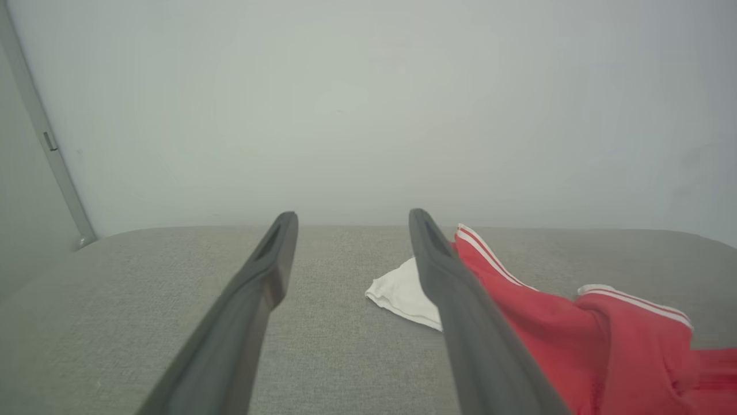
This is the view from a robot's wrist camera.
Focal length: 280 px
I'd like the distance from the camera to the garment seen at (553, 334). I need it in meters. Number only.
0.222
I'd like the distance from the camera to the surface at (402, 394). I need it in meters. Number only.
0.214
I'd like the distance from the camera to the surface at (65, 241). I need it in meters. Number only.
0.556
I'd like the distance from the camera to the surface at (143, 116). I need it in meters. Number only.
0.524
